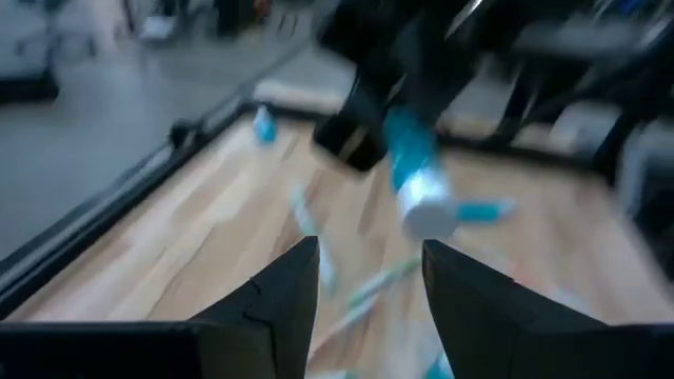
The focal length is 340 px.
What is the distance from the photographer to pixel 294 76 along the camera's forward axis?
325.8cm

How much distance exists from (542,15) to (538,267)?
33.0 cm

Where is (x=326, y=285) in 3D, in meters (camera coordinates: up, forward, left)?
(-0.110, 0.402, 0.015)

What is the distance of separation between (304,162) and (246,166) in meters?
0.10

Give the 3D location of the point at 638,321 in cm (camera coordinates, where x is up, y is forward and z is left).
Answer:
(-14.9, 38.9, -34.4)

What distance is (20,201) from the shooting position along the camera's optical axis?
175.2 cm

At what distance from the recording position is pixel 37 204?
5.708ft

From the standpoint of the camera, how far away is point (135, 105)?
2621 mm

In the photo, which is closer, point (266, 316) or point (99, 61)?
point (266, 316)

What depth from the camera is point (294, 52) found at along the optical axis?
3.88 meters

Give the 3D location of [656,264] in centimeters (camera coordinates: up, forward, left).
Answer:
(-9.9, 46.3, -43.4)

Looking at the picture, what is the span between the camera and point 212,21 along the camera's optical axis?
13.309ft

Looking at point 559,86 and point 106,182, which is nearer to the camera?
point 559,86

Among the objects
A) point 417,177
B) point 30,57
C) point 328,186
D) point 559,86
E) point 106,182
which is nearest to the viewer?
point 417,177

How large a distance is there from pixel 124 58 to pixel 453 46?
4.06 metres

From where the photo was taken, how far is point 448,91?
0.22 meters

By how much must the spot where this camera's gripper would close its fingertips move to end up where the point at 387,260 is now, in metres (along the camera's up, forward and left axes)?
(-0.069, 0.332, -0.051)

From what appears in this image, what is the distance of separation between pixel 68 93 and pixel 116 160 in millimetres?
1201

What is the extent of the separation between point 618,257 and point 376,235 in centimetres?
33.9

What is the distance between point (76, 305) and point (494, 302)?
1.450 ft

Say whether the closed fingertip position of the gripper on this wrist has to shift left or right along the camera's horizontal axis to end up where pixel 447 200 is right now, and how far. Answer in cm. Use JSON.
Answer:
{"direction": "right", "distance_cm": 3.0}

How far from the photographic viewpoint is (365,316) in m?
0.37

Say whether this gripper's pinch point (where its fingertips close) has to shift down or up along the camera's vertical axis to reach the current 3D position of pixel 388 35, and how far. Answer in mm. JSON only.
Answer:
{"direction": "up", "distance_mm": 138}

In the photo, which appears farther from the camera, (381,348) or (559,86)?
(559,86)

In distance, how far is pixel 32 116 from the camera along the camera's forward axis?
7.900 ft

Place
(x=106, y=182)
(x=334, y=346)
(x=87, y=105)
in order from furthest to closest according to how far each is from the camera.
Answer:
1. (x=87, y=105)
2. (x=106, y=182)
3. (x=334, y=346)

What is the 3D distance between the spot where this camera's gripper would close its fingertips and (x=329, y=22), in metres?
0.20
